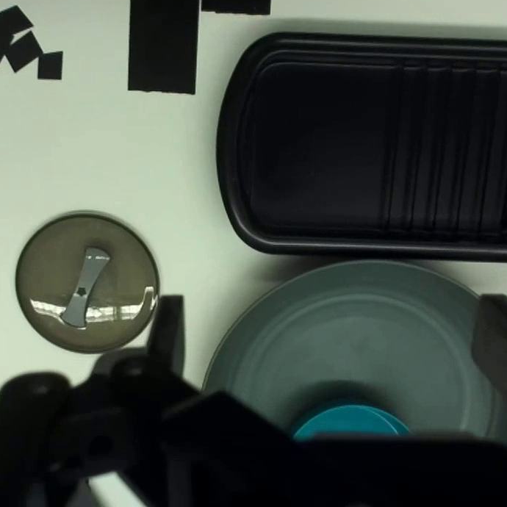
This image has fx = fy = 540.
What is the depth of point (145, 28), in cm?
38.8
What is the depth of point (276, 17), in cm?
38.5
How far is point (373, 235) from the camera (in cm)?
39.4
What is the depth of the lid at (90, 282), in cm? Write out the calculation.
Actual size ~ 11.1 cm
Edges: (16, 282), (158, 282)
Apparent size = 158 - 16 = 142 px
Depth = focal length * actual size / apparent size = 540 * 11.1 / 142 = 42.2 cm
